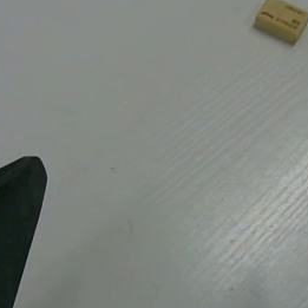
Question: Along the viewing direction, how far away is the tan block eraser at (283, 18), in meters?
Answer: 0.297 m

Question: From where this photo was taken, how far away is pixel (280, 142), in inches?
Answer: 11.0 in

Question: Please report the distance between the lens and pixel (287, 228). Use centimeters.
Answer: 26.1 cm

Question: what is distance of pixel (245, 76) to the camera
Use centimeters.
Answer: 29.7 cm

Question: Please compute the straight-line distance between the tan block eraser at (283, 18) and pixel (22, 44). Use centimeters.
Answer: 17.8 cm

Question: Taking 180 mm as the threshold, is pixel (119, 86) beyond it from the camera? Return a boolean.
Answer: true

